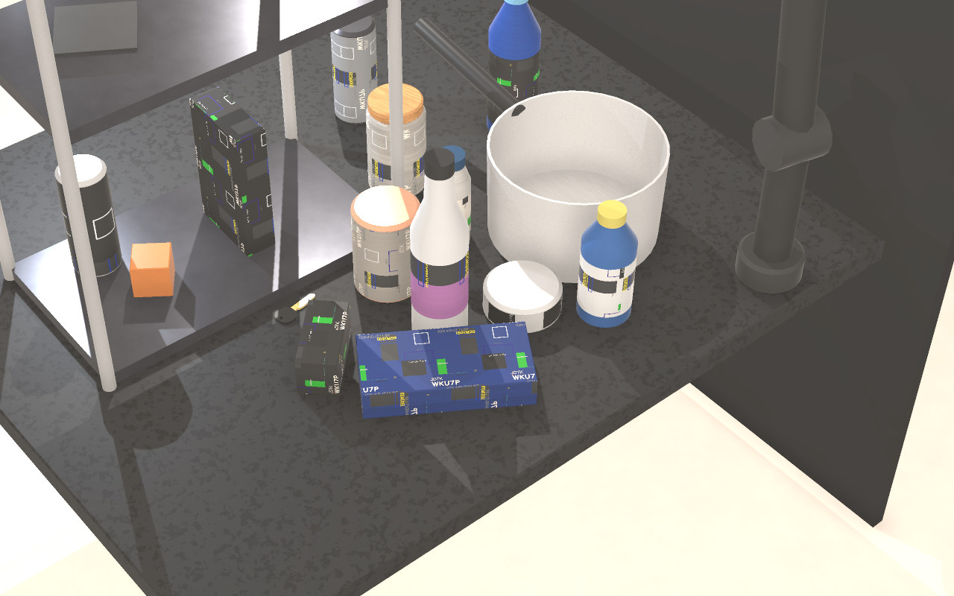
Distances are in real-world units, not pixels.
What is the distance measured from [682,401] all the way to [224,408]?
3.316ft

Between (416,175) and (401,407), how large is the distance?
34.1cm

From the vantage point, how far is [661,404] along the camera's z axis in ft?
8.467

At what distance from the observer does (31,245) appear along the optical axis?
1.923 meters

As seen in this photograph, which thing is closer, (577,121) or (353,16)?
(353,16)

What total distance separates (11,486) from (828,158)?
4.011 feet

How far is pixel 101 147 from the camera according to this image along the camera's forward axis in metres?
2.051

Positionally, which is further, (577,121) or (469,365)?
(577,121)

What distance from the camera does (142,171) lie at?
201.9 cm

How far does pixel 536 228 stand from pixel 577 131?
190mm

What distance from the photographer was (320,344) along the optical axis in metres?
1.751

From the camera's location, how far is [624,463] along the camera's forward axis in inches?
98.24

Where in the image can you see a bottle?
(439, 249)

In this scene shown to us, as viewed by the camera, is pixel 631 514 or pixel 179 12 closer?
pixel 179 12

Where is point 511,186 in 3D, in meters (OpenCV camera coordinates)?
(0.037, -0.119, 1.834)

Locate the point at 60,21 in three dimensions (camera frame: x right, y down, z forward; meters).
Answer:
(-0.402, -0.267, 1.665)

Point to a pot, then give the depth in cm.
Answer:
[563,166], 202.2 cm

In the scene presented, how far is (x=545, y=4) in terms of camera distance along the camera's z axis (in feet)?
8.113

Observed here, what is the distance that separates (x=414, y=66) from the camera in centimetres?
217.7
